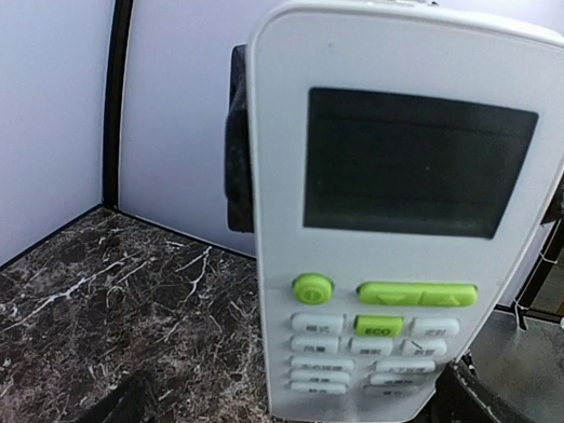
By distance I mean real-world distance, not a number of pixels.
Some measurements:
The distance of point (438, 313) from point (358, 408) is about 5.1 centimetres.
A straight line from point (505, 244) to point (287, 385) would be 7.1 centimetres long.
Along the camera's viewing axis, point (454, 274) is 7.0 centimetres out.
